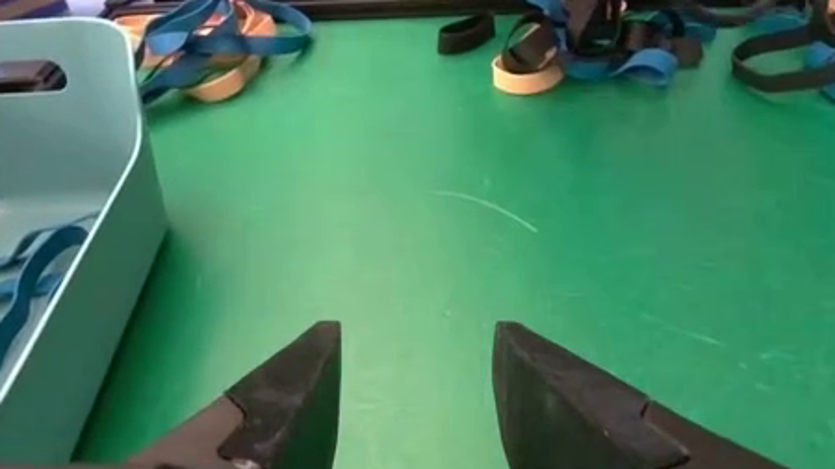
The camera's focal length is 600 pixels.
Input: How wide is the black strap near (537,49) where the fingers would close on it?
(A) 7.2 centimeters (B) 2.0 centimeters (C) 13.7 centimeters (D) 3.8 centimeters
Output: D
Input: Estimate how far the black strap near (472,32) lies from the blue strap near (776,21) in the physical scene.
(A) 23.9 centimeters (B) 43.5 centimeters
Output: A
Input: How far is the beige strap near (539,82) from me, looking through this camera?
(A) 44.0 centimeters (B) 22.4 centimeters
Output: A
